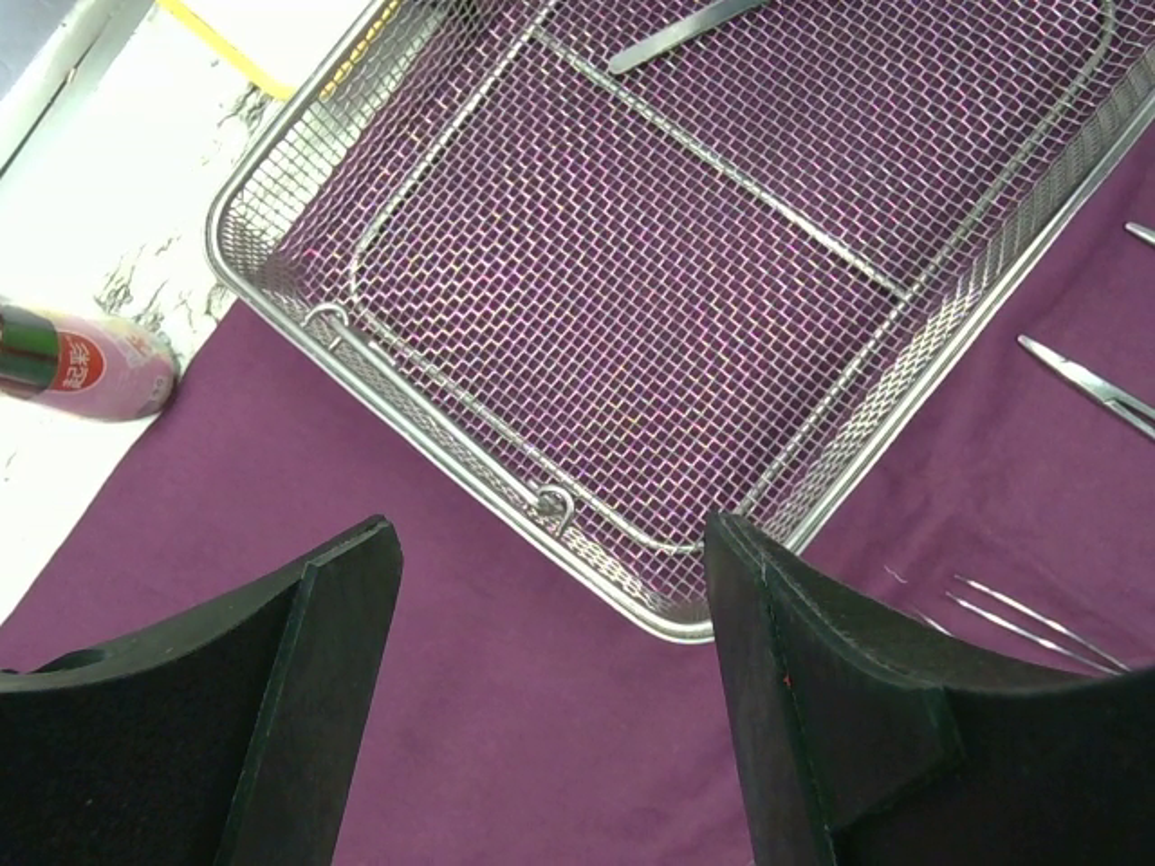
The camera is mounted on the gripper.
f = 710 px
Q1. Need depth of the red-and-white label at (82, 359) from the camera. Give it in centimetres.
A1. 28.3 cm.

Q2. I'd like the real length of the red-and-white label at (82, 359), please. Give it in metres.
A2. 0.022 m.

